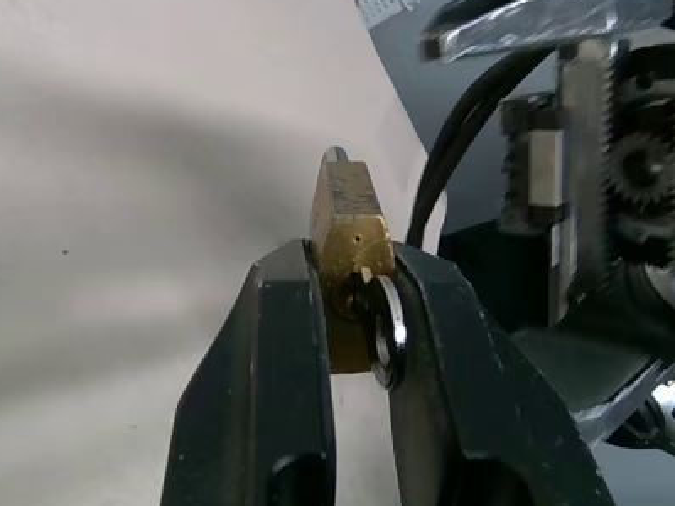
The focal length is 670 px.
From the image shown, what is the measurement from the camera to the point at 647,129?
0.15 meters

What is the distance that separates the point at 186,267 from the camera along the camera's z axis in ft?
0.86

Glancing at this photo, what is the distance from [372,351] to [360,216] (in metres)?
0.02

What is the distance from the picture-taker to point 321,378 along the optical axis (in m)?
0.07

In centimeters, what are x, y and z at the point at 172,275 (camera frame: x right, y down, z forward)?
(-6.3, 0.9, 25.2)

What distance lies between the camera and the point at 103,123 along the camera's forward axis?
243mm

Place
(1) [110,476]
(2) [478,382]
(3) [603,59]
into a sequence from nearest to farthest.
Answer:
(2) [478,382] → (3) [603,59] → (1) [110,476]

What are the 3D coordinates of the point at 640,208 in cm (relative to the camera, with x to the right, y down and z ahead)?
(6.9, -1.0, 15.7)

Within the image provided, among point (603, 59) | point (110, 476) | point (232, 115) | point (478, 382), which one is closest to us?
point (478, 382)

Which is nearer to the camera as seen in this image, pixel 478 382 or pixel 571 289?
pixel 478 382

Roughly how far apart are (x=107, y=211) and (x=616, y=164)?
6.41 inches

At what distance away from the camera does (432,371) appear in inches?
2.79

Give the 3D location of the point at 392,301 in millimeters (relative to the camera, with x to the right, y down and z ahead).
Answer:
(7, 6, 82)

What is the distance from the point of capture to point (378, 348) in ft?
0.28

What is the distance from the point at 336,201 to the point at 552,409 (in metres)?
0.04

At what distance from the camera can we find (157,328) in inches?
9.22

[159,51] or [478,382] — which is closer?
[478,382]

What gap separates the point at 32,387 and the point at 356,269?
0.13 metres

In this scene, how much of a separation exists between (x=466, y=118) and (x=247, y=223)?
156mm

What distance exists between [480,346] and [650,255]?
0.340ft

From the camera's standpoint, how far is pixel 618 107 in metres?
0.15

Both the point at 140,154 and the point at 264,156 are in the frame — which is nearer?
the point at 140,154

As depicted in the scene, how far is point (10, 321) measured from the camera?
0.593 feet
